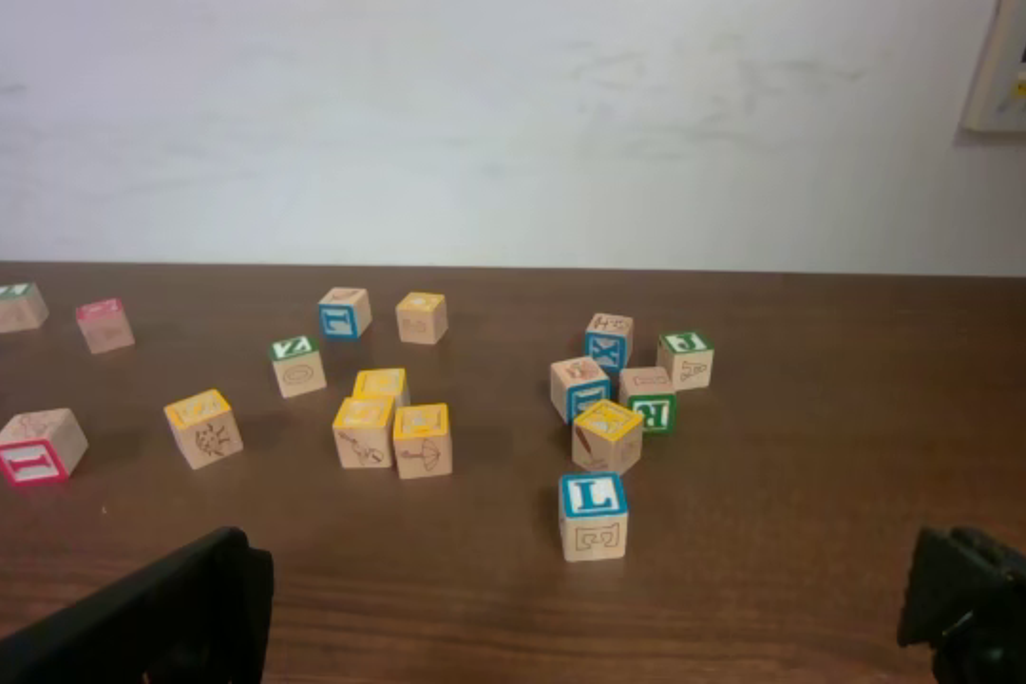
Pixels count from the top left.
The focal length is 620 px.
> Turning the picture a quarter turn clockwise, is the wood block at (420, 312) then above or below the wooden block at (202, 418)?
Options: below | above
below
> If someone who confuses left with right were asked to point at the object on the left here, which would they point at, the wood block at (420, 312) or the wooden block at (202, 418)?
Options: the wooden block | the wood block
the wood block
